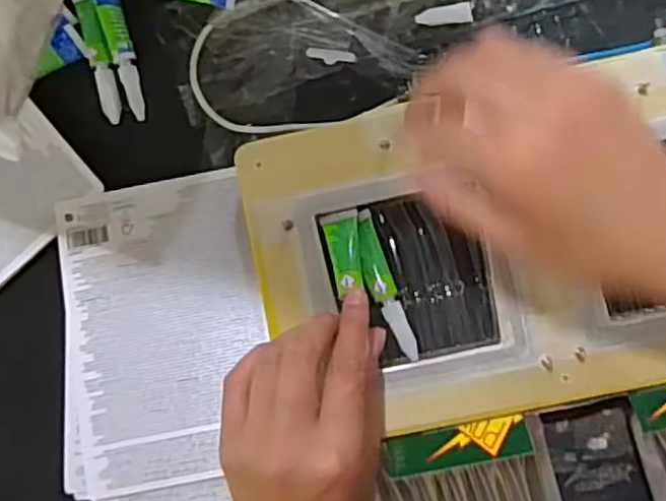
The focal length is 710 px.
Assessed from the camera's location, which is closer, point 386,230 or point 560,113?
point 560,113

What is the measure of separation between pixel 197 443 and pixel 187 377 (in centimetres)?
3.6

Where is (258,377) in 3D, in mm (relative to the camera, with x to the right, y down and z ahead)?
(-33, 58, 327)

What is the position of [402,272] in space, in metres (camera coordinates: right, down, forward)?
(0.038, 0.012, 0.383)

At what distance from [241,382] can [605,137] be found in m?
0.193

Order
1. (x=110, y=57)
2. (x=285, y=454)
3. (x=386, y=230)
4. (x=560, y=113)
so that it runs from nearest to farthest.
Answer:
(x=560, y=113)
(x=285, y=454)
(x=386, y=230)
(x=110, y=57)

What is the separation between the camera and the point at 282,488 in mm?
310

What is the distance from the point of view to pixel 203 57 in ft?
1.403

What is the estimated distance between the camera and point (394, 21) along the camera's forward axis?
0.413m

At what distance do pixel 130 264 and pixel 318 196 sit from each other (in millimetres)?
118

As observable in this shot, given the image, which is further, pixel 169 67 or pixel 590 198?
pixel 169 67

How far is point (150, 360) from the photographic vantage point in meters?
0.402

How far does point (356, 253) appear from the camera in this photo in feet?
1.218

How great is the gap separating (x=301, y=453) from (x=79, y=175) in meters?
0.222

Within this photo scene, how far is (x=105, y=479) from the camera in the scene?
1.294ft

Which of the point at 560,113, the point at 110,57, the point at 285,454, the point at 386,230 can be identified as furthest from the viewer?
the point at 110,57

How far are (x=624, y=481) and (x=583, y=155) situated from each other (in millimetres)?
220

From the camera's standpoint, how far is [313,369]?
1.042ft

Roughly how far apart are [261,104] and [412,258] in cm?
13.1

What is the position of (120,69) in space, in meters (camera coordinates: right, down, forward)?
(-0.124, -0.106, 0.427)

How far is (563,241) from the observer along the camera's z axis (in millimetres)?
271

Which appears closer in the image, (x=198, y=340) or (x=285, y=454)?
(x=285, y=454)

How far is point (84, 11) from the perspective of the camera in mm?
431
